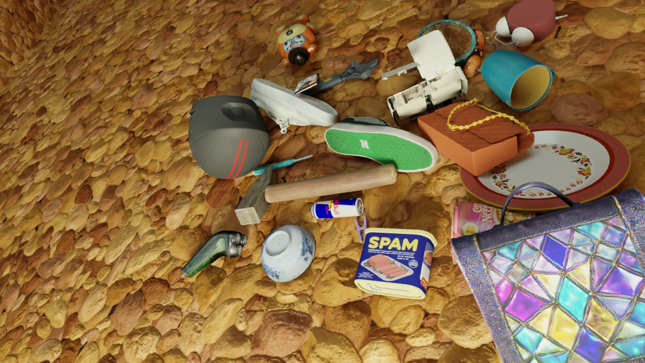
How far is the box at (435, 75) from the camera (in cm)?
82.6
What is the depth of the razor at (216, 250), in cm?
92.8
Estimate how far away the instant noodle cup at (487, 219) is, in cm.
66.2
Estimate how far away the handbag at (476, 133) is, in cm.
76.9
